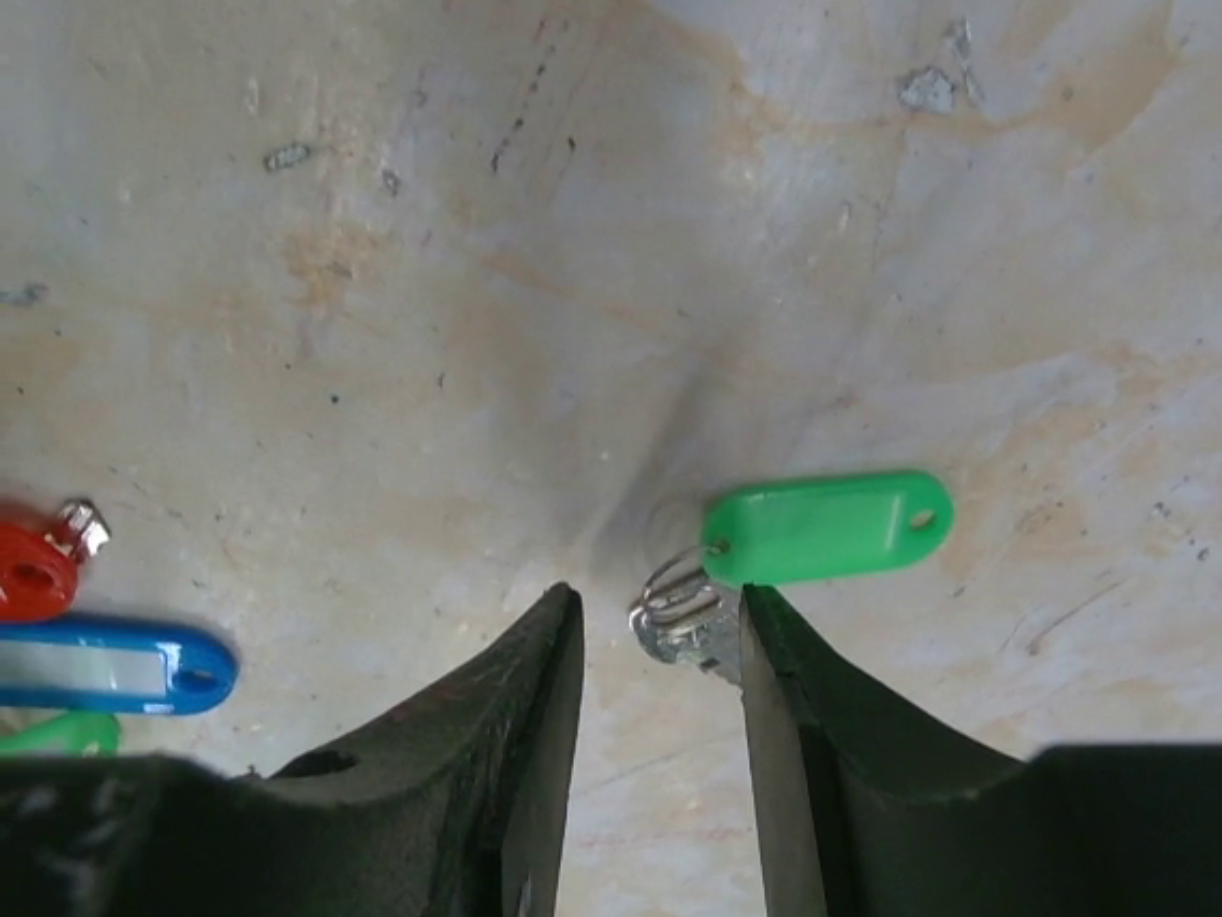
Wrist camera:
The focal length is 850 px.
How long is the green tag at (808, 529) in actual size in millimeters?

about 48mm

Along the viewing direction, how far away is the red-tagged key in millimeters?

about 136mm

